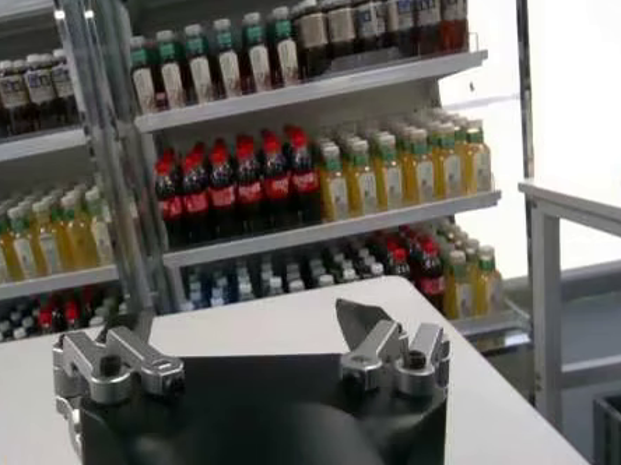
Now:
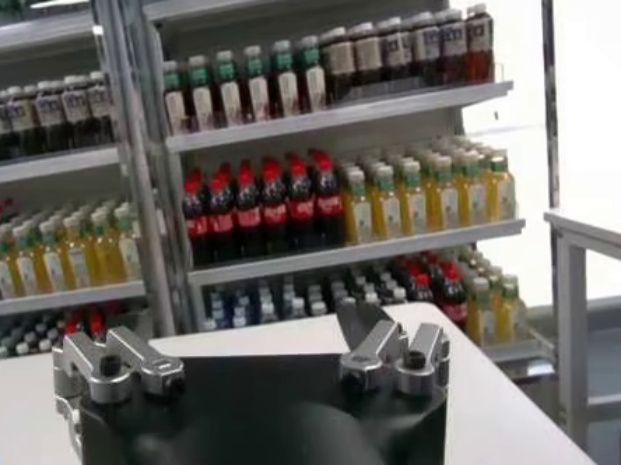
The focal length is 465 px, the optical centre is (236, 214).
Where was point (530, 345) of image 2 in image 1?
[507, 316]
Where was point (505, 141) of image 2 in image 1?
[481, 114]
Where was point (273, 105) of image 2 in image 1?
[245, 80]
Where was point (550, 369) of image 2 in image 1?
[526, 338]
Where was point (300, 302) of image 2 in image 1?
[277, 281]
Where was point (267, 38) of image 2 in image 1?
[237, 11]
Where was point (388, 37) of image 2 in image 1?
[360, 7]
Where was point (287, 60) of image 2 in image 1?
[257, 33]
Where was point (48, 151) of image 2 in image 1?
[13, 134]
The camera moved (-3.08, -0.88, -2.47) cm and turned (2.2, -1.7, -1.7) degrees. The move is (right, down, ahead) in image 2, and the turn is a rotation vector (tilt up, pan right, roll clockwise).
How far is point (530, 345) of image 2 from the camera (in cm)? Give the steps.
Same point in image 1: (507, 316)
Lens distortion: small
Corrected for the turn = (507, 316) rotated by (-2.2, 1.7, 1.7) degrees = (525, 345)
Parallax in x = 525 - 530 = -5 px, too small to triangulate
Depth by eye ≈ 118.9 cm
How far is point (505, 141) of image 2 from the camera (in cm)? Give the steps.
Same point in image 1: (481, 114)
Lens distortion: small
Corrected for the turn = (481, 114) rotated by (-2.2, 1.7, 1.7) degrees = (500, 139)
Parallax in x = 500 - 505 = -5 px, too small to triangulate
Depth by eye ≈ 157.7 cm
